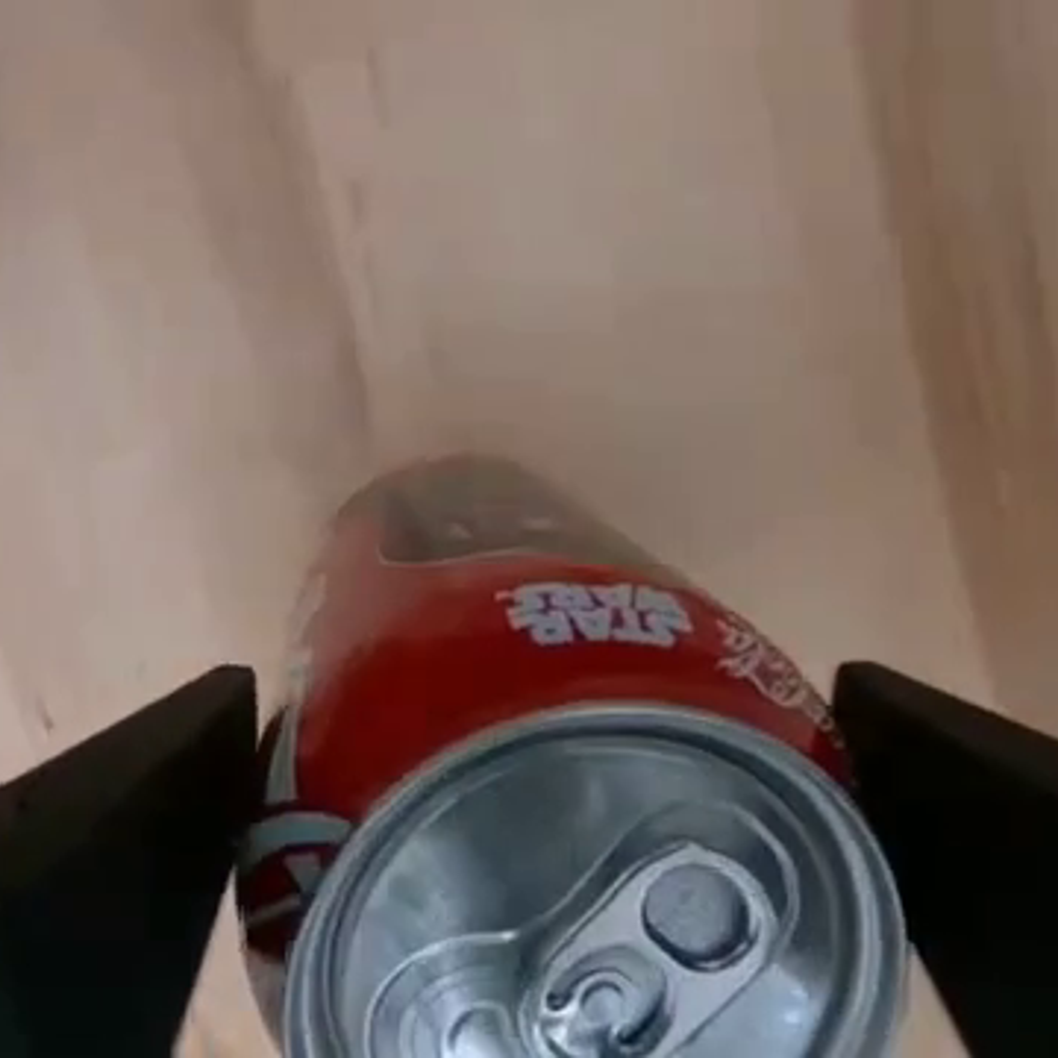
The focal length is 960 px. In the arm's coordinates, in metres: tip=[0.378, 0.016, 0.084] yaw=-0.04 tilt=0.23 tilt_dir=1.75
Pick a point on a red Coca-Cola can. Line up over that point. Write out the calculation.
Red Coca-Cola can: at (559, 853)
Spot straight below the gripper: (561, 696)
Error right in the picture ≈ -0.002 m
Error up in the picture ≈ -0.003 m
Picture right, in the arm's axes = (cos(yaw), sin(yaw)) = (cos(-0.04), sin(-0.04)) = (0.999, -0.040)
Picture up, in the arm's axes = (-sin(yaw), cos(yaw)) = (0.040, 0.999)
Move = error right * picture right + error up * picture up = -0.002 * (0.999, -0.040) + (-0.003) * (0.040, 0.999) = (-0.002, -0.003) m
Target = tip + move = (0.378, 0.016) + (-0.002, -0.003) = (0.376, 0.013) m
Distance to move = sqrt((-0.002)^2 + (-0.003)^2) = 0.004 m
Already lined up (within 0.02 m)? 0.004 < 0.02, so yes
